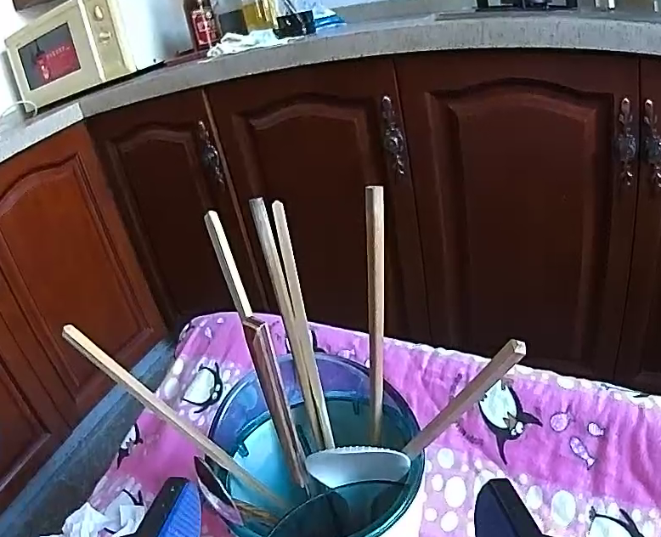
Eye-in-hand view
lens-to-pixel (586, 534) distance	298 mm
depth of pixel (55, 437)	1136 mm
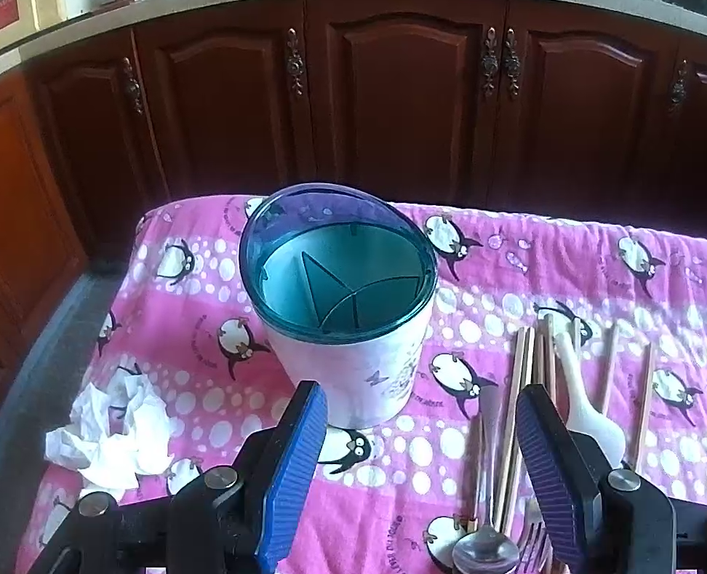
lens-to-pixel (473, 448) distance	298 mm
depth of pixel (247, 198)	472 mm
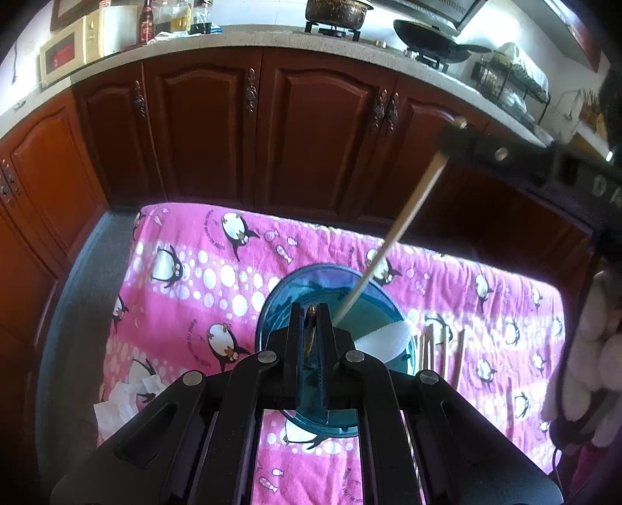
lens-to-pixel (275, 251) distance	295 mm
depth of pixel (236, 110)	632 mm
